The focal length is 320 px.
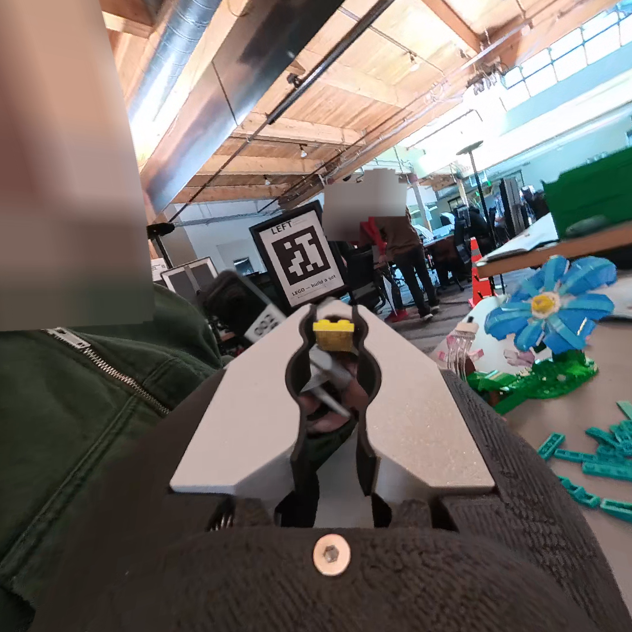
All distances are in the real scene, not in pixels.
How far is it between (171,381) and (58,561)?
13.5cm

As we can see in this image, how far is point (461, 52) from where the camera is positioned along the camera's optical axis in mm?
5102

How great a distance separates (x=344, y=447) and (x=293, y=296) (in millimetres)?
779

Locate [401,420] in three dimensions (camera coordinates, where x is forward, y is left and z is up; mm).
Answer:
(76, -22, -26)

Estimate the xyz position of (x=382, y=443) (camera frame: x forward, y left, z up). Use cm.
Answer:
(7.0, -1.6, -3.0)

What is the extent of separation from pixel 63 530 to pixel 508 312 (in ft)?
1.28

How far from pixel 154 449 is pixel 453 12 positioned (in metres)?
5.93

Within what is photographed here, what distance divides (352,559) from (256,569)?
15 mm

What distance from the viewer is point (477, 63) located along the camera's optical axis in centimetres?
505.9

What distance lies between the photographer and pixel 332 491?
27.4 cm

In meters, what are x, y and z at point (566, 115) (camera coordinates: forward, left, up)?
(4.890, -3.922, 3.093)

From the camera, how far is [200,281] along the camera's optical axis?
64.32 inches

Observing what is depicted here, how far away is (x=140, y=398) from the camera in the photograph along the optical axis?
0.24 meters

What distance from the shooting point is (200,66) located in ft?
9.10

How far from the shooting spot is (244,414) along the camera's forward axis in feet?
0.26

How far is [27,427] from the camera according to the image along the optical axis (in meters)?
0.18

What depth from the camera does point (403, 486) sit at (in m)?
0.06
